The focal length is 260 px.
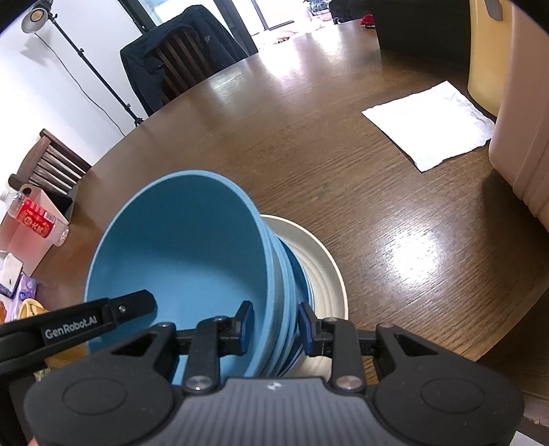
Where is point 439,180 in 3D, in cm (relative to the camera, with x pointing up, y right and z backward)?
(7.4, 17.9, -23.0)

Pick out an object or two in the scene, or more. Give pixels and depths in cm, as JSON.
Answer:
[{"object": "stacked blue bowls", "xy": [178, 246], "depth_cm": 17.9}]

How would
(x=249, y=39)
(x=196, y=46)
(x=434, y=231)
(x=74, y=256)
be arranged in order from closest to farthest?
(x=434, y=231) < (x=74, y=256) < (x=196, y=46) < (x=249, y=39)

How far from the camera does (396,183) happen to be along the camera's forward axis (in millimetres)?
247

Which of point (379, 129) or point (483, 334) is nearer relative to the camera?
point (483, 334)

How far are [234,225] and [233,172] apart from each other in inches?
8.22

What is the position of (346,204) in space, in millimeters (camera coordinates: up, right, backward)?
(46, 75, -257)

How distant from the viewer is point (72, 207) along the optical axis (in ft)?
1.85

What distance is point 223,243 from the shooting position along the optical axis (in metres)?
0.17

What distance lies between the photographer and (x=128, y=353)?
2.76 inches

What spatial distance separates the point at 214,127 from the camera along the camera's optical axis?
423 mm

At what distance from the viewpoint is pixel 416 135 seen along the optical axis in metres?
0.26

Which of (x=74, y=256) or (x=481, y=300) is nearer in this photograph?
(x=481, y=300)

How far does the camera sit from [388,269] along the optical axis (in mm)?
213

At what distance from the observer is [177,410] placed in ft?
0.15

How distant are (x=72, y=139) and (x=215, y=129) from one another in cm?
128.6

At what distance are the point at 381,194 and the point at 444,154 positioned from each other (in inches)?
4.07

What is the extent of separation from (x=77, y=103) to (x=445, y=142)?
1.99m
